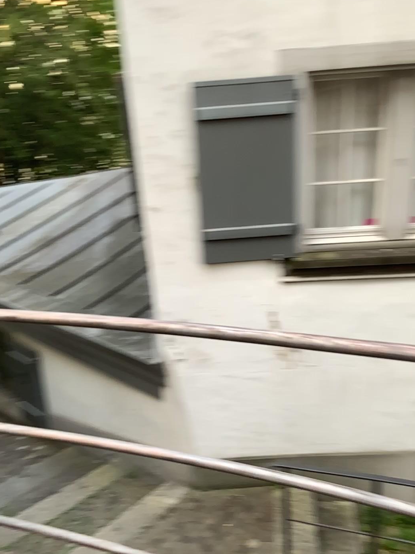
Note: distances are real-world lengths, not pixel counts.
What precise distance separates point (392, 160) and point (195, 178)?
1381 mm

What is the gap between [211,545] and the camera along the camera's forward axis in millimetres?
4364

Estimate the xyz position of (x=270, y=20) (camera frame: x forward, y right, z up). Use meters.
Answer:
(3.96, 0.39, 1.57)

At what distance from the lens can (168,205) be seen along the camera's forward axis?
4.32m

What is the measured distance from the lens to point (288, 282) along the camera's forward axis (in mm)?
4556

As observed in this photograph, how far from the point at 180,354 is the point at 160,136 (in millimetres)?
1636

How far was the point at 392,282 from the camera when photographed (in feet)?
14.9

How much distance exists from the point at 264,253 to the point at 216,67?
1.26 meters

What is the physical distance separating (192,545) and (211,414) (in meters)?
0.98

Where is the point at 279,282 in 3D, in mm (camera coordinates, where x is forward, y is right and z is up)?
(4547, 516, -44)

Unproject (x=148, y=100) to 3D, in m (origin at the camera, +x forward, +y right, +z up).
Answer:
(4.10, -0.38, 1.13)

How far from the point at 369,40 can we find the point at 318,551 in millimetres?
3409

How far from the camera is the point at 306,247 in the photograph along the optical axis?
4514 millimetres

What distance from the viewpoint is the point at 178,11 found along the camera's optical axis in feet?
12.9

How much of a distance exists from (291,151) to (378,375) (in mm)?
1743

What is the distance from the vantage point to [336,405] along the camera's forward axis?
189 inches

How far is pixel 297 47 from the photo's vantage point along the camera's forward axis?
158 inches

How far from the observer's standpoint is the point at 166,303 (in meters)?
4.61
